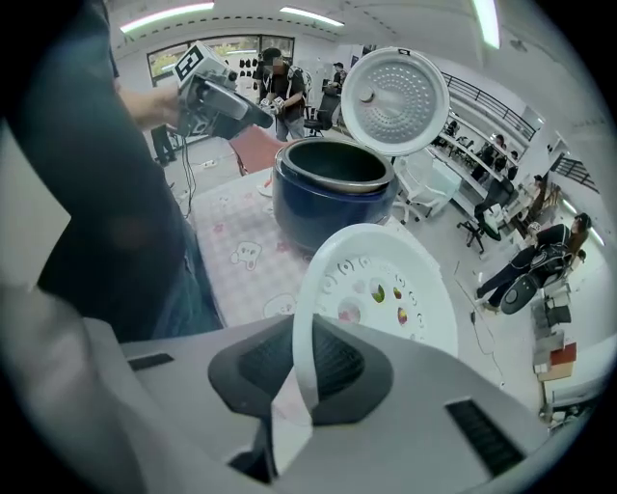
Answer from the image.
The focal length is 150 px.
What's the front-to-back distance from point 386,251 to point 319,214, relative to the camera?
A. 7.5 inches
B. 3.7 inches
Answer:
B
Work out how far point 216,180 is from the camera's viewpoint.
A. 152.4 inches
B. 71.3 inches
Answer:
B
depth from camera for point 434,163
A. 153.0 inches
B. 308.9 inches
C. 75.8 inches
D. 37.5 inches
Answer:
D
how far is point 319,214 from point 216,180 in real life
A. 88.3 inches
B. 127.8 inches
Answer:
A
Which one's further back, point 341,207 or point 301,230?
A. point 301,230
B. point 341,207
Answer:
A
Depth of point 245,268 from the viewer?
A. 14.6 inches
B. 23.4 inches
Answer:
A
